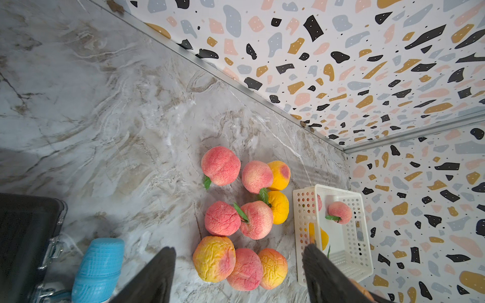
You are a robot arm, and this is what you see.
Taken left-right from the claw, the pink peach at <256, 172> is located 37 mm to the right.
Taken left-right from the claw, the pink-red peach at <221, 163> is located 33 mm to the left.
The pink peach at <256, 172> sits 363 mm from the camera.
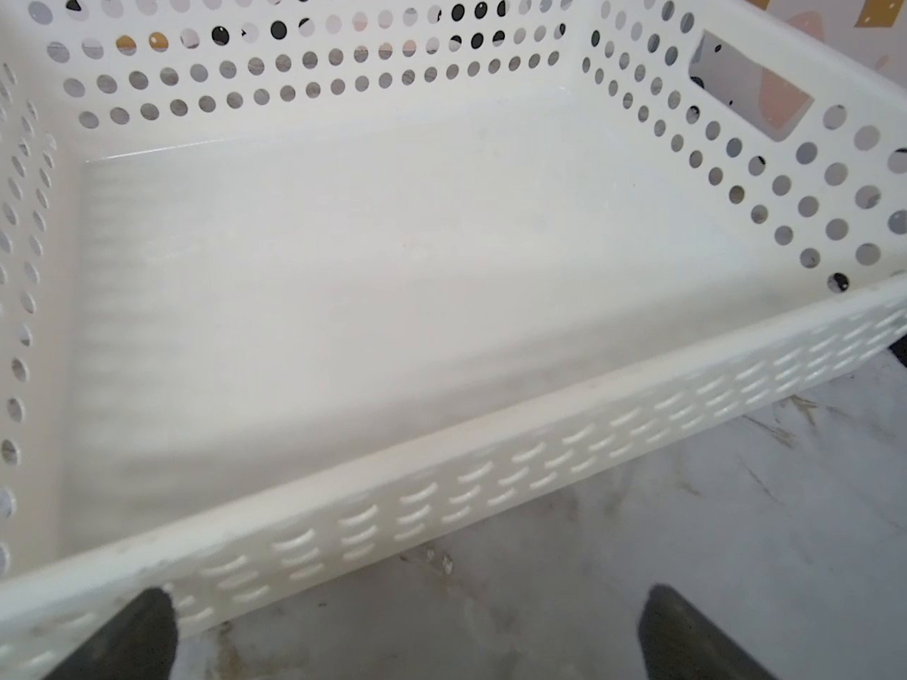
Taken left-right from the claw, the white basket at <416, 284> is located 2 mm to the right.
The white basket at <416, 284> sits 221 mm from the camera.
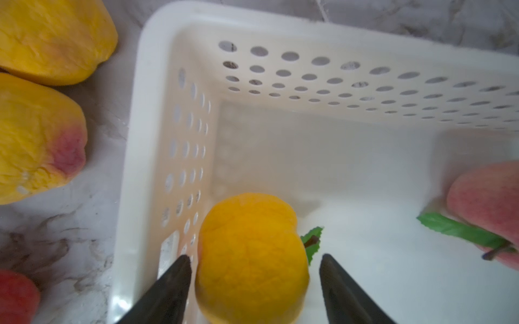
Taken left-right from the claw, the white basket at <419, 101> is located 102 mm to the right.
The leaf at <433, 220> sits 149 mm from the camera.
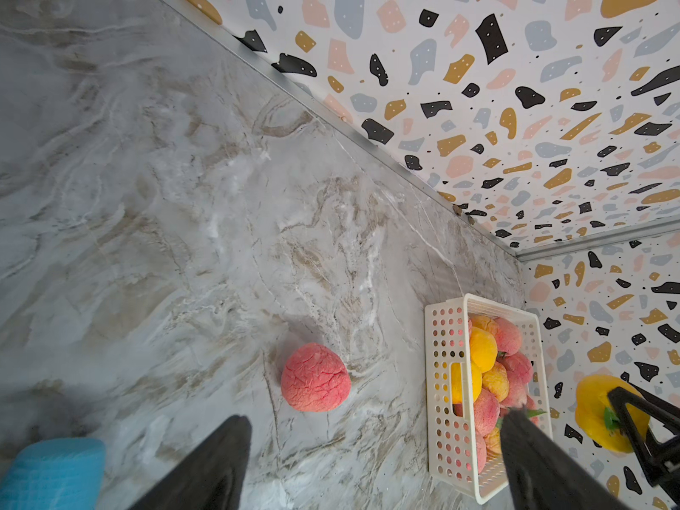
Taken left-right from the claw, the basket at <453, 459> is located 102 mm to the right.
The basket at <453, 459> sits 376 mm from the camera.
